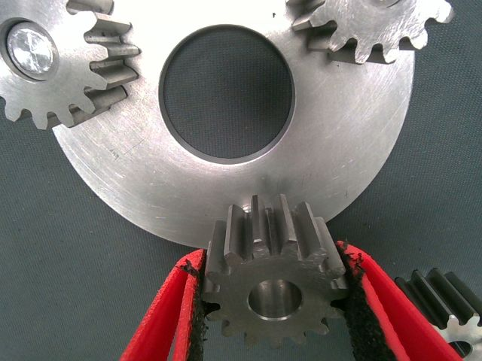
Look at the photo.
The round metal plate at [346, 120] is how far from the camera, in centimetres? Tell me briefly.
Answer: Roughly 11.0 centimeters.
